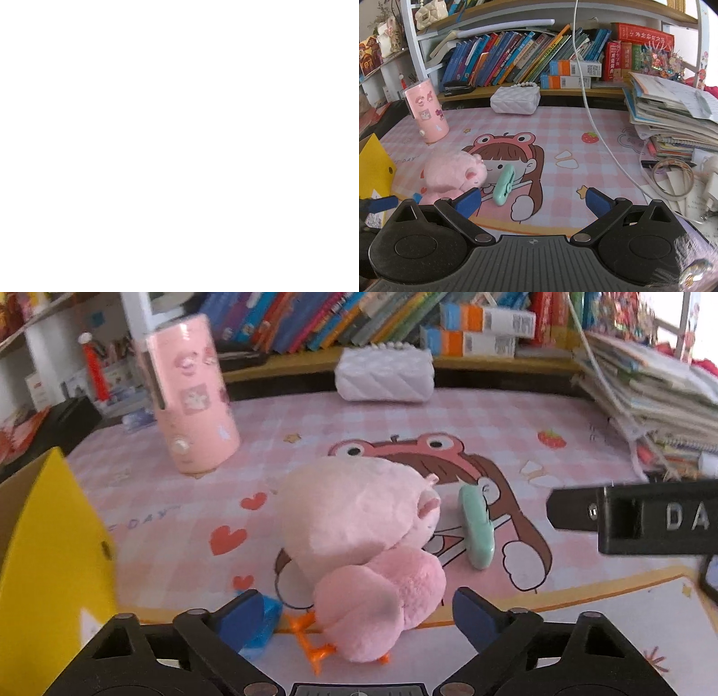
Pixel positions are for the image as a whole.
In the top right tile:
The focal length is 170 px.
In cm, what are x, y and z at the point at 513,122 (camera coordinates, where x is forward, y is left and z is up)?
(41.9, 4.7, 6.7)

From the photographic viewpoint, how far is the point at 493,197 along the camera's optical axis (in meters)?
0.231

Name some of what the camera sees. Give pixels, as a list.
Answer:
- tape ring (673, 178)
- white cable (594, 125)

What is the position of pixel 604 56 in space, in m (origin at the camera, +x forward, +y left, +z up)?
(0.415, -0.218, 0.276)

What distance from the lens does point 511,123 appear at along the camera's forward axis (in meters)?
0.417

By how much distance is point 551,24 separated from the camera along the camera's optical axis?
38.6 centimetres

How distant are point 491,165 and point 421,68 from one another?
483 millimetres

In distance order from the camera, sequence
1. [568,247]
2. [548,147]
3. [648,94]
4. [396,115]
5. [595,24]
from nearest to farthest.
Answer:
[568,247], [648,94], [548,147], [595,24], [396,115]

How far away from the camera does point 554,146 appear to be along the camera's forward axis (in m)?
0.331

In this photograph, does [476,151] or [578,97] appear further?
[578,97]

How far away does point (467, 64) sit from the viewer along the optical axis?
512mm

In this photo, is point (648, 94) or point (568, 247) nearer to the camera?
point (568, 247)

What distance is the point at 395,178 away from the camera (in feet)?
1.001

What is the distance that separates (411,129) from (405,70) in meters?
0.566

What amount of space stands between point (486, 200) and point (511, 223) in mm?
60

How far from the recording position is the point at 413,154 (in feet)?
1.221

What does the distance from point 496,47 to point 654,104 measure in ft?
1.569

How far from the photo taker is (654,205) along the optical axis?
7.0 cm
